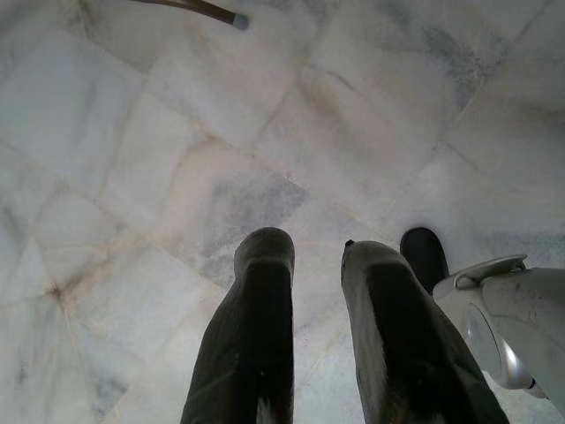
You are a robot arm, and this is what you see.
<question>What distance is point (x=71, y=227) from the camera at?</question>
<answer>79.1 centimetres</answer>
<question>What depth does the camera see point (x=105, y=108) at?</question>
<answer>77.0 centimetres</answer>
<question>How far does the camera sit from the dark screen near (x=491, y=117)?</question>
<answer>No dark screen visible</answer>
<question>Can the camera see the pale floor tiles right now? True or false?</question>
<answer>True</answer>
